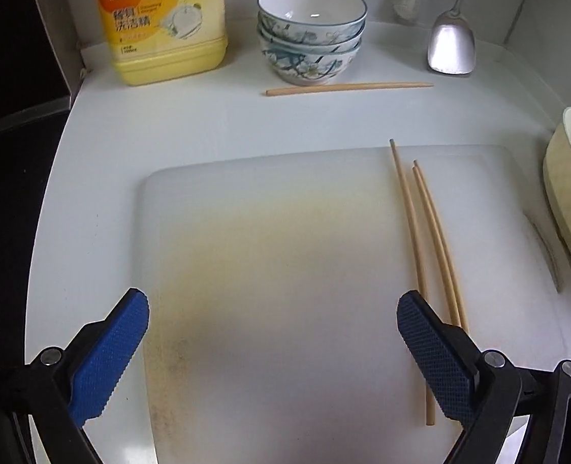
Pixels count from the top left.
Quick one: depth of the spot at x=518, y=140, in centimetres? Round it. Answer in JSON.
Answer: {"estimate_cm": 33}
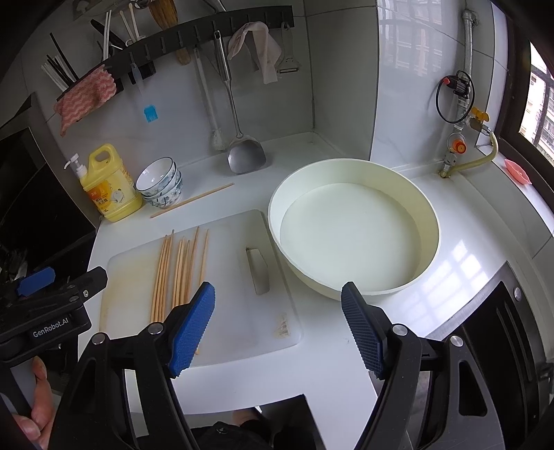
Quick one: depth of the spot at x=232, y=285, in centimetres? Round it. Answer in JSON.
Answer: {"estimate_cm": 34}
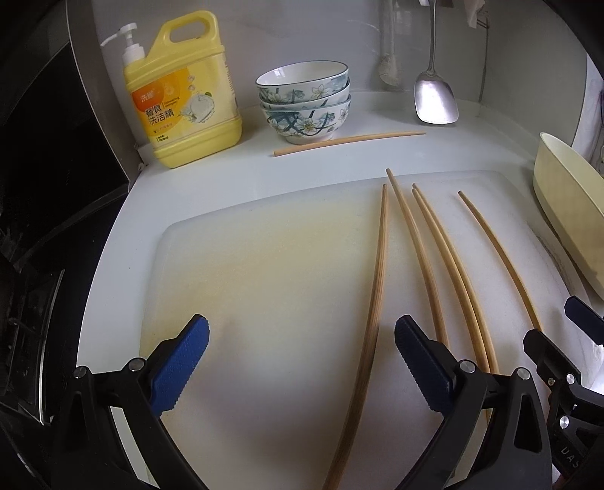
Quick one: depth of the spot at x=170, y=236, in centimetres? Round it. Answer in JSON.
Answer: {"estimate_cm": 19}
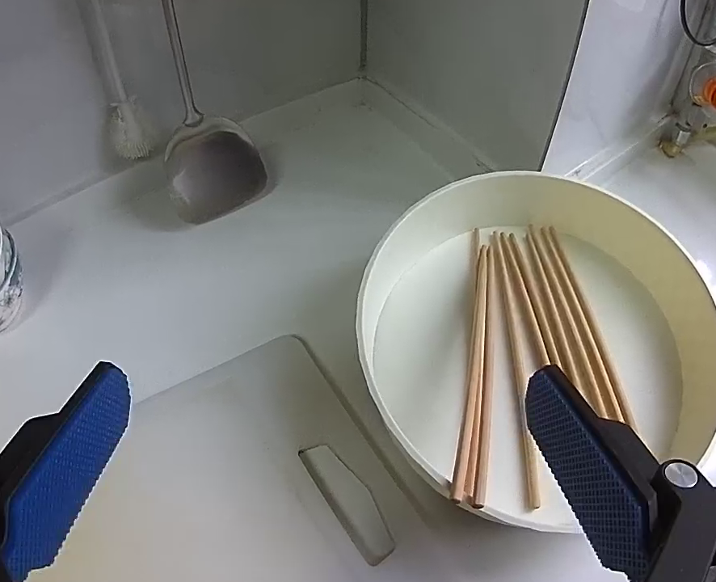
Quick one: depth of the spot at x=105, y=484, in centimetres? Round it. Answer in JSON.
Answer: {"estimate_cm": 29}
